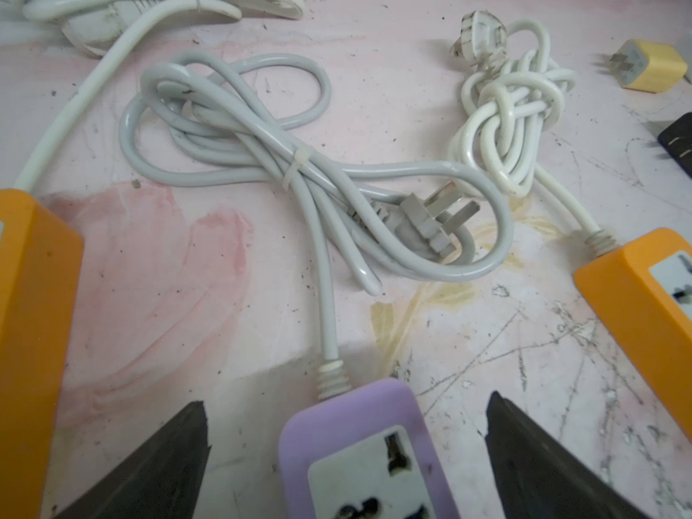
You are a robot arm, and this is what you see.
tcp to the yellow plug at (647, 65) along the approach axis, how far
24.3 cm along the approach axis.

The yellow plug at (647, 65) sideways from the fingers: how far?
I'd say 27.0 cm right.

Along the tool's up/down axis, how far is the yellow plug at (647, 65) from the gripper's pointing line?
The yellow plug at (647, 65) is 11.1 cm up.

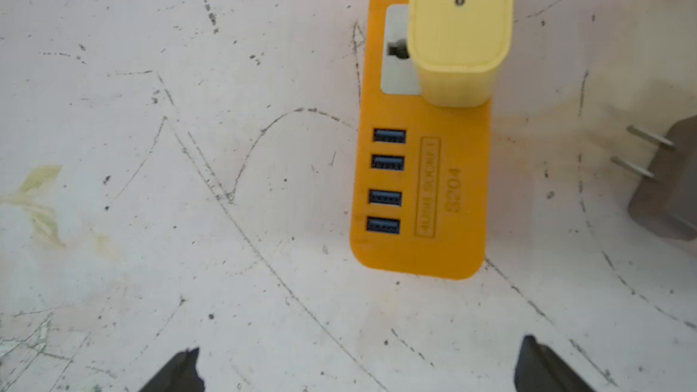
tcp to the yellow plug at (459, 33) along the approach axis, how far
4.7 cm along the approach axis.

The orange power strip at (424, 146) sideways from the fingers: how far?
I'd say 2.4 cm right.

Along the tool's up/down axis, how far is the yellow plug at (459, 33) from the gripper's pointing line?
The yellow plug at (459, 33) is 6.5 cm up.

